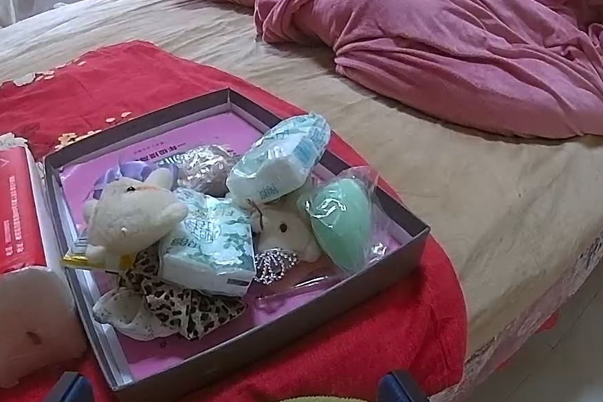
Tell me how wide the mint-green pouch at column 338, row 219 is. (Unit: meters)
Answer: 0.042 meters.
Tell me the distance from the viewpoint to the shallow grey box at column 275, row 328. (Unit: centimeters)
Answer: 23.4 centimeters.
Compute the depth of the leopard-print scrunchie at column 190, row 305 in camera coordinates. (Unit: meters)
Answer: 0.241 meters.
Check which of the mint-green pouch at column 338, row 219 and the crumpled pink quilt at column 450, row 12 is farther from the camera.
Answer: The crumpled pink quilt.
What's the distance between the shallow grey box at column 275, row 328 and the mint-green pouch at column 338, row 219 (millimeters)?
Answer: 77 millimeters.
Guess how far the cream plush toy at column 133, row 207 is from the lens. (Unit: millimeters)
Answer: 224 millimeters.
